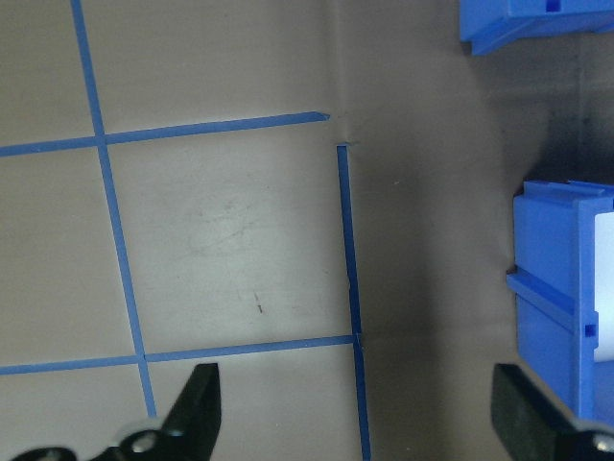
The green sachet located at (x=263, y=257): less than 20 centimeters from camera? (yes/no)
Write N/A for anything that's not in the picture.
N/A
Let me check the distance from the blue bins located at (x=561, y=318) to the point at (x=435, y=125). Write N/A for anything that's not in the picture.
approx. 21.1 centimeters
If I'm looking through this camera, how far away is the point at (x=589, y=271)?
approx. 34.0 centimeters
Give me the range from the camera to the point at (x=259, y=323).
approx. 48.5 centimeters
